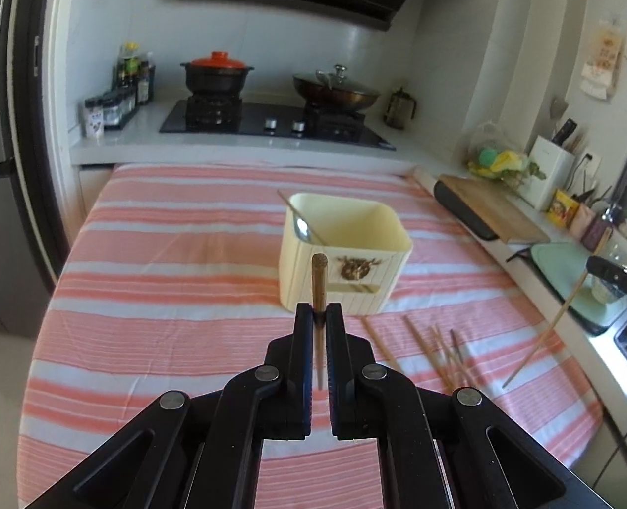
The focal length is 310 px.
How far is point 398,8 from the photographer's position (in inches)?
35.24

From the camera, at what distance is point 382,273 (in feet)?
1.28

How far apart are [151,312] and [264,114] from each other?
0.85m

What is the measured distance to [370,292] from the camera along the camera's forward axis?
0.41 metres

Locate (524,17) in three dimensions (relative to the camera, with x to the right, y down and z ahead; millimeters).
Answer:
(801, -876, 671)

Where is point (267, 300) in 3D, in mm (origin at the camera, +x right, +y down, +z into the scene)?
(-65, 66, 428)

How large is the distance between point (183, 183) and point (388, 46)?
1.12 m

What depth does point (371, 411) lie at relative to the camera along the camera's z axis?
69mm

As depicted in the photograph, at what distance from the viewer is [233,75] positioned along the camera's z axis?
80.8cm

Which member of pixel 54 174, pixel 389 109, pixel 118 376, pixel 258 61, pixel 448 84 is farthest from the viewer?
pixel 389 109

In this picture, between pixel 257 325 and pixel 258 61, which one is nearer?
pixel 257 325

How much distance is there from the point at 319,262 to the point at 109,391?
0.30 metres

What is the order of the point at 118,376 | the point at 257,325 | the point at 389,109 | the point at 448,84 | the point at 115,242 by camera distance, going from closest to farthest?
the point at 118,376 → the point at 257,325 → the point at 115,242 → the point at 448,84 → the point at 389,109

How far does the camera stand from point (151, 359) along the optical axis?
1.026 ft

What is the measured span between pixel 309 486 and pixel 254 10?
138.7 centimetres

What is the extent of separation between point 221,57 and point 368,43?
0.69 meters

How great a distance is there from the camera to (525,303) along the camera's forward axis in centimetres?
53.2

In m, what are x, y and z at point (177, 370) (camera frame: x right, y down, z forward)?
(-0.157, 0.137, 0.313)

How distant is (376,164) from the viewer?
0.86 meters

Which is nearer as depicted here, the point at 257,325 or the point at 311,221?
the point at 257,325

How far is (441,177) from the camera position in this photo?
0.81 metres

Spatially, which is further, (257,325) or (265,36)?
(265,36)

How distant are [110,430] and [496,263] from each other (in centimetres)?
78.4
